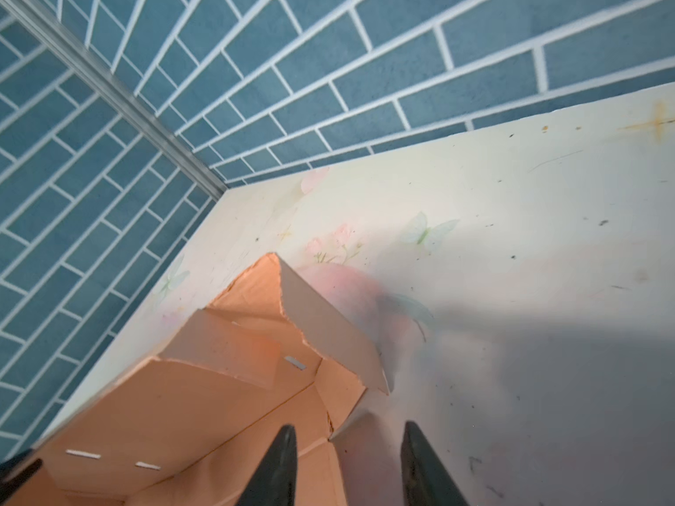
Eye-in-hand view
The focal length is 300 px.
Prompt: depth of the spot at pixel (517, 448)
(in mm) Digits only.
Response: 128

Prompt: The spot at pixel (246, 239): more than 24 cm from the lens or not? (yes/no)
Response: yes

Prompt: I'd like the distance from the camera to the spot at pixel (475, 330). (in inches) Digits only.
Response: 6.7

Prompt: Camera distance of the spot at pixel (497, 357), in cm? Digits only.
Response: 15.5

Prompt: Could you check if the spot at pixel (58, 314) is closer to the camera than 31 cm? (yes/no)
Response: no

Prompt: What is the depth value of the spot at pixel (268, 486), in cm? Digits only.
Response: 6.6

